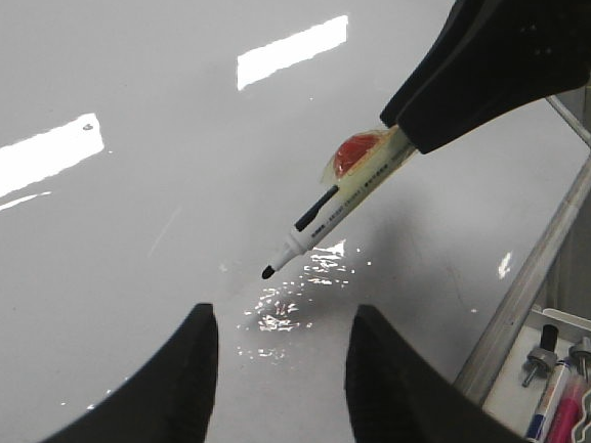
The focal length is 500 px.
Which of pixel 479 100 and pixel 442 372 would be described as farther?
pixel 442 372

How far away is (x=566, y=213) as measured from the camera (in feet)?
1.616

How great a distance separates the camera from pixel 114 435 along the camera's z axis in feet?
0.219

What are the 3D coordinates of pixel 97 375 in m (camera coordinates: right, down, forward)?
(-0.084, 0.065, 0.218)

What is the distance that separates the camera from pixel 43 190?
0.238 metres

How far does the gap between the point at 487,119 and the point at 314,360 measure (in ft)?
0.497

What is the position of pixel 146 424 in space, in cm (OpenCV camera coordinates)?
(-2.0, 2.7, 7.0)

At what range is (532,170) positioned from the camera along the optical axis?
502mm

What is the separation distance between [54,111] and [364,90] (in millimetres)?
245

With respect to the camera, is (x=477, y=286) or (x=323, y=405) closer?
(x=323, y=405)

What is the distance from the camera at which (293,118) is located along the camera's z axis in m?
0.354

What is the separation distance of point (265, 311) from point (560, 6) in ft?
0.635

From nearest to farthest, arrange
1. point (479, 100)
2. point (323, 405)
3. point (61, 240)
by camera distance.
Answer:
point (479, 100), point (61, 240), point (323, 405)

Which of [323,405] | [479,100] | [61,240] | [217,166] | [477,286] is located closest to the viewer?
[479,100]

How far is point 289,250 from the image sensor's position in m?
0.245

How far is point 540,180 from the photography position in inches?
19.73

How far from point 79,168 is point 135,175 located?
0.092 ft

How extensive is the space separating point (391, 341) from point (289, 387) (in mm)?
179

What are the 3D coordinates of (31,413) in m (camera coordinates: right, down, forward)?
(-0.103, 0.075, 0.200)

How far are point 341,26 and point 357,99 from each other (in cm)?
8.1

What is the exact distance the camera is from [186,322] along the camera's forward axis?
0.103 metres

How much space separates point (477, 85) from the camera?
20.9cm

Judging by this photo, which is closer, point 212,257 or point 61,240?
point 61,240
